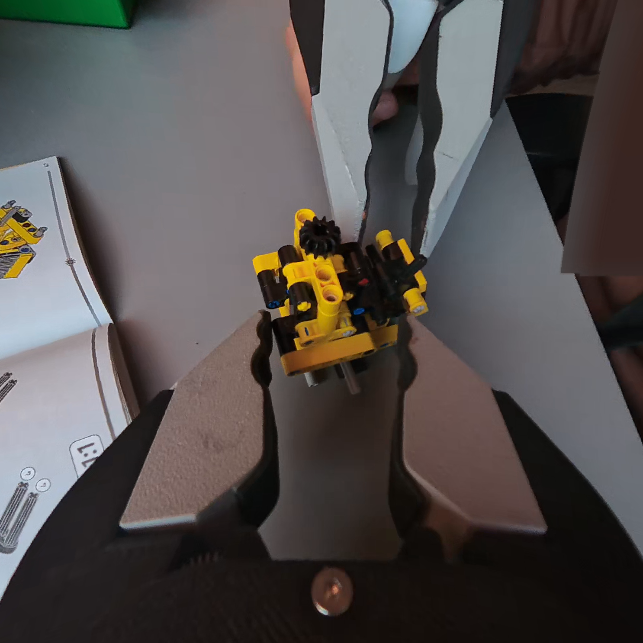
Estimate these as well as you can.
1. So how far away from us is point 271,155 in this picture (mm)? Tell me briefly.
About 230 mm.
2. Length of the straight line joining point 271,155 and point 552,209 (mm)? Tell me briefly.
Straight line: 315 mm.
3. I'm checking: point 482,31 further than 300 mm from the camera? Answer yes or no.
no
